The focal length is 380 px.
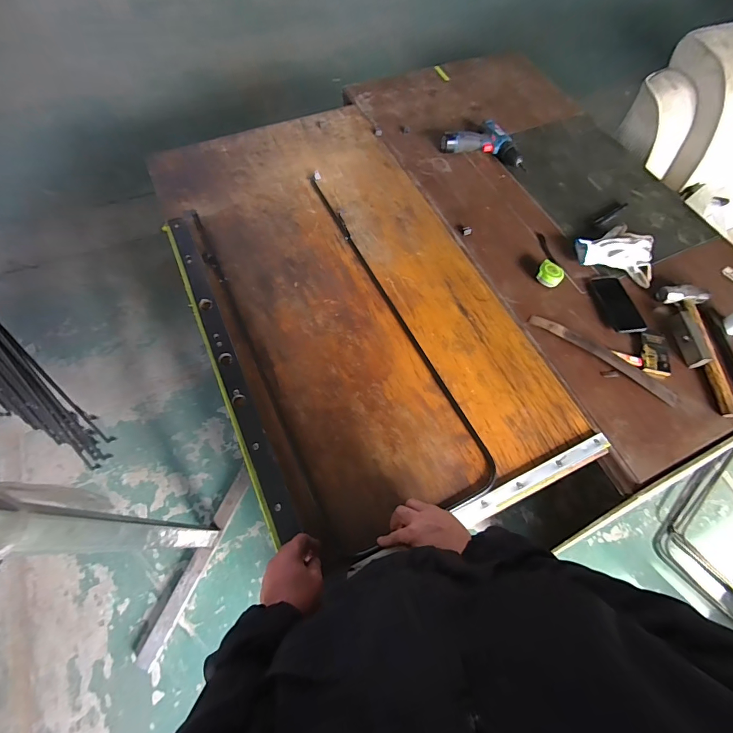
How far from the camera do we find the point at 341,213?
982 millimetres

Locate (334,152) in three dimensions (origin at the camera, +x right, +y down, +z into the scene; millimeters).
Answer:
(-91, -608, 1080)

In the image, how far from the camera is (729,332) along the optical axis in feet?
2.790

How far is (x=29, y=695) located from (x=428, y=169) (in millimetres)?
1939

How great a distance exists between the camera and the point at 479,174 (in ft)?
3.511

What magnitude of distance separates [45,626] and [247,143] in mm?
1625

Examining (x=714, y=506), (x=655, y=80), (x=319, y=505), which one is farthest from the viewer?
(x=714, y=506)

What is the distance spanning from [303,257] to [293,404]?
1.233 feet

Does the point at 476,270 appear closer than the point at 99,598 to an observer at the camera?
Yes

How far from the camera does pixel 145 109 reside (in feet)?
6.434

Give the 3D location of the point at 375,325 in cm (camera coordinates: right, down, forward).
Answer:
(2.1, -9.1, 84.8)

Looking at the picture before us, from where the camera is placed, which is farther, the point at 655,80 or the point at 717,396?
the point at 655,80

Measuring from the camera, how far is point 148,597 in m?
1.248

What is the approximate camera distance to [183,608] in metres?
1.225

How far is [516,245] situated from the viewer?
3.099ft

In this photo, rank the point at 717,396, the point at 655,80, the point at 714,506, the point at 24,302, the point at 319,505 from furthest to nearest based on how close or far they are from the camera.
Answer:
the point at 24,302, the point at 714,506, the point at 655,80, the point at 717,396, the point at 319,505

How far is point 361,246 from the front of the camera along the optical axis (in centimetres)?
93.8

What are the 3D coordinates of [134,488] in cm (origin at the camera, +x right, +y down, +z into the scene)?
(-84.7, 44.7, 138.8)

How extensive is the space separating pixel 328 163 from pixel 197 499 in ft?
3.974

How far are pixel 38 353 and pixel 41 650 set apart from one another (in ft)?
3.498

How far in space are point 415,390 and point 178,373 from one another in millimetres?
1126

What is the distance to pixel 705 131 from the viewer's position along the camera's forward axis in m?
1.150

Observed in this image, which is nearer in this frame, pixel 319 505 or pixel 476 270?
pixel 319 505
